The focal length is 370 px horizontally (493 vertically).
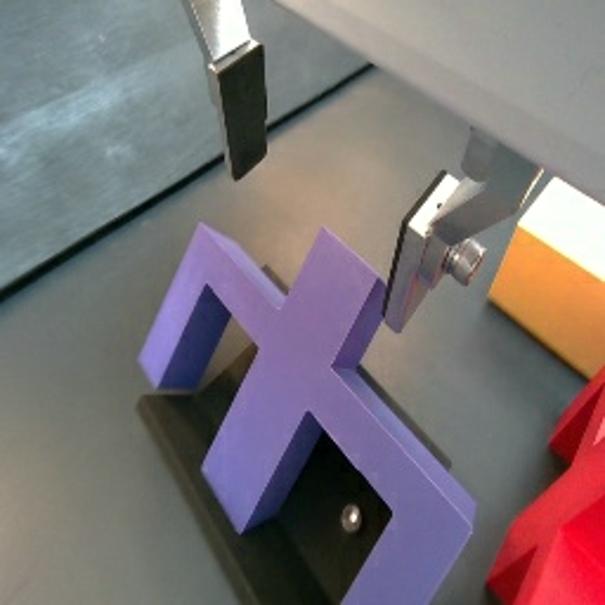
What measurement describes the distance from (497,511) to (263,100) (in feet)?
0.630

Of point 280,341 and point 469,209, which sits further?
point 280,341

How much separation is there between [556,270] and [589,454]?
104mm

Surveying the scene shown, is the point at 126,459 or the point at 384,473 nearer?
the point at 384,473

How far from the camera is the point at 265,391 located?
158mm

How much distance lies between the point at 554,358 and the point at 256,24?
33.5 centimetres

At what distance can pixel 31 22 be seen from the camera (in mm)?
275

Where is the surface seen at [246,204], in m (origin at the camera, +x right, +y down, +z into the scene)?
(-0.041, -0.062, 0.313)

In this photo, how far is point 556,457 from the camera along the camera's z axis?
0.201 m

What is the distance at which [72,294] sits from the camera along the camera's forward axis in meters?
0.266

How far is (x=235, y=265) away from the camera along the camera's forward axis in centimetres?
17.5

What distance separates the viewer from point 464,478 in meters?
0.196

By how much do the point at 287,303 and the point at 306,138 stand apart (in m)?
0.239

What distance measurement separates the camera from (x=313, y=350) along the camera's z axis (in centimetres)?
15.0

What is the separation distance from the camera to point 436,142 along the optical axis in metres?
0.357

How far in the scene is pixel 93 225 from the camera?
283mm

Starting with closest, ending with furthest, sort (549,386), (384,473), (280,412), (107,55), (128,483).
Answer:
1. (384,473)
2. (280,412)
3. (128,483)
4. (549,386)
5. (107,55)

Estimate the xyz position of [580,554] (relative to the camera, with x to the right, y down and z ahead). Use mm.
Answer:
(91, 61, 117)

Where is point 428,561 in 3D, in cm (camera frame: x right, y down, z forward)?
(4.4, 6.4, 12.0)

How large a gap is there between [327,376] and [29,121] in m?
0.272

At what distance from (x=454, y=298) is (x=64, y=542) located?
0.257m

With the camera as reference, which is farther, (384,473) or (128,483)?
(128,483)

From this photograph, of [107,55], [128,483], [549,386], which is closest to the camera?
[128,483]
